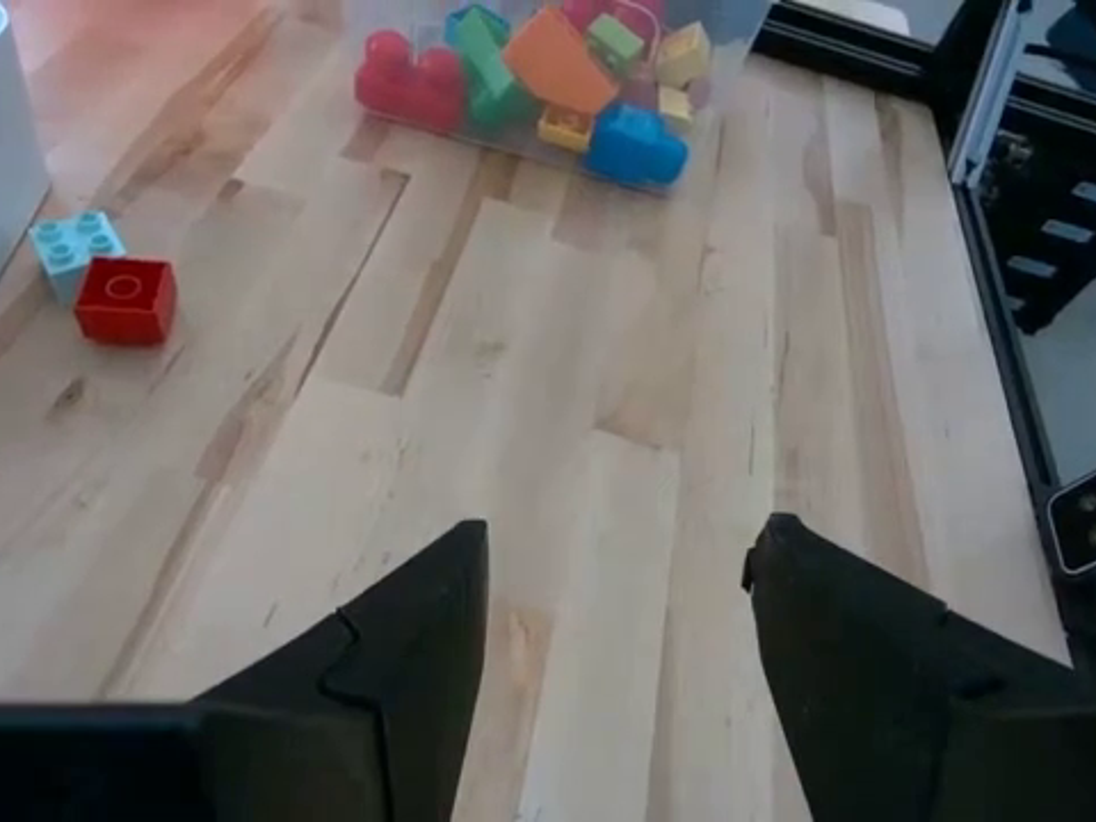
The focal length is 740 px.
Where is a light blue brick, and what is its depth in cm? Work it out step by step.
Location: (76, 240)
Edges: (42, 270), (115, 233)
Apparent size = √((115 - 42)² + (270 - 233)²) = 82 px
Actual size ≈ 3.3 cm
Depth = focal length × actual size / apparent size = 740 × 3.3 / 82 = 29.8 cm
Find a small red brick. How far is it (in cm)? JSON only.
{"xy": [124, 297], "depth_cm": 31.0}
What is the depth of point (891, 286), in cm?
46.0
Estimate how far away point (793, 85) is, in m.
0.589
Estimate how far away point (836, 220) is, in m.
0.490
